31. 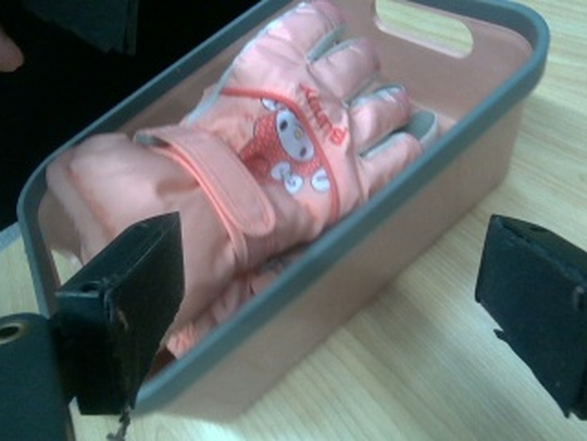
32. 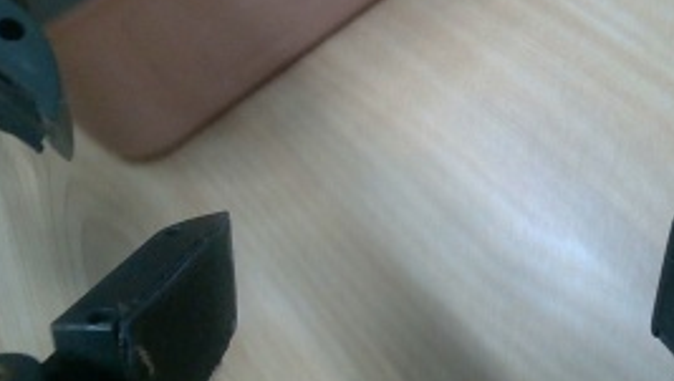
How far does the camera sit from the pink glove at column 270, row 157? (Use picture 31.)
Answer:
183 millimetres
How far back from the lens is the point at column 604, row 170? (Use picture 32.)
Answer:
175 millimetres
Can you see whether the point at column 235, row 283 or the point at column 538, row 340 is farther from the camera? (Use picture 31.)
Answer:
the point at column 235, row 283
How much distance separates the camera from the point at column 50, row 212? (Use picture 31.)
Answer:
257 millimetres
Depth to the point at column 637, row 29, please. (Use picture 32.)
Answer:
205 millimetres
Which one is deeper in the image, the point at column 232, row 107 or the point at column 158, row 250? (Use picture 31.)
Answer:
the point at column 232, row 107
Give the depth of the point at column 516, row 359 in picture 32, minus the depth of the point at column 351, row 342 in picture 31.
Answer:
-66 millimetres
